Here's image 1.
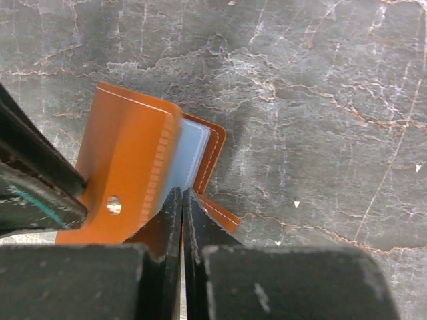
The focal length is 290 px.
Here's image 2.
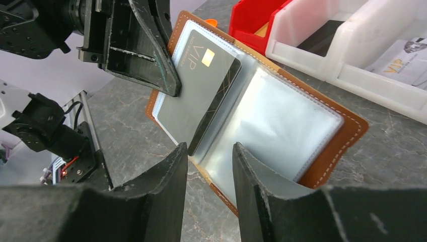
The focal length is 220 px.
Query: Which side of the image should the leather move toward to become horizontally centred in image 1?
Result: right
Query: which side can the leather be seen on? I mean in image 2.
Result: right
